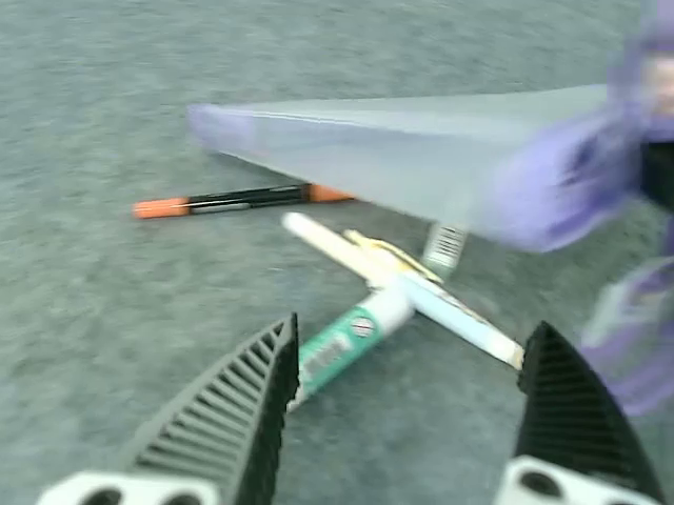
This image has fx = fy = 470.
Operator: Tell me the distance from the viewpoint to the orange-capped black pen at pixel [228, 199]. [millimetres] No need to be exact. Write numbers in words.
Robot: two hundred seventy-eight millimetres
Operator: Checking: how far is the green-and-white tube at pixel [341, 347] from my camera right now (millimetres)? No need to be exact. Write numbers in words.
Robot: two hundred twenty-three millimetres
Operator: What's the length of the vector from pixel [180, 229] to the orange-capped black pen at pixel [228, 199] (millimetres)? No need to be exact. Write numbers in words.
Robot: thirty-two millimetres
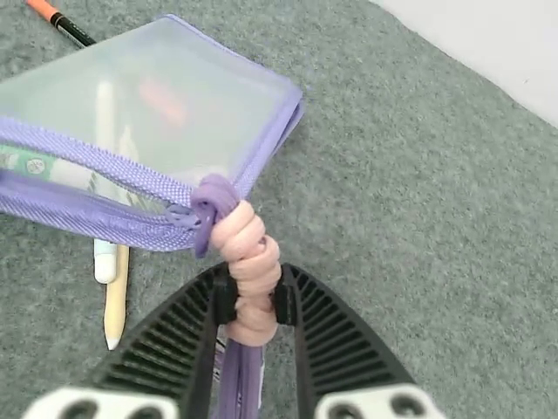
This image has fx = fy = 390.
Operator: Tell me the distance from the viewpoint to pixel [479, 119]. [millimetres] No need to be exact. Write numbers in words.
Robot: four hundred ninety-two millimetres
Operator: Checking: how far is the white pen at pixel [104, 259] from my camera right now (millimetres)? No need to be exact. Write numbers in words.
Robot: two hundred thirty millimetres
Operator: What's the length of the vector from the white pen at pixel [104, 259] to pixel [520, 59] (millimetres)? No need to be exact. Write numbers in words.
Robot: five hundred ten millimetres
